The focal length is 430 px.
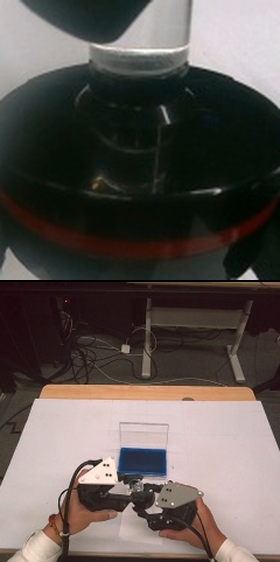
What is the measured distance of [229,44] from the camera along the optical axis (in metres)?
0.33

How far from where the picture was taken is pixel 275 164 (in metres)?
0.07

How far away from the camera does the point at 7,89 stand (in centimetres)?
23.8

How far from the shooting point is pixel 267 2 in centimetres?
39.6

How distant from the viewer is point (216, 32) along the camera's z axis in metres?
0.34

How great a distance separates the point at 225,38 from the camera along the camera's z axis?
13.14 inches

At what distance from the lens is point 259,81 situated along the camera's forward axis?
301mm

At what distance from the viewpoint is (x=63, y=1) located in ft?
0.15

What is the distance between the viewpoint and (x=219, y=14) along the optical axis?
36.0cm
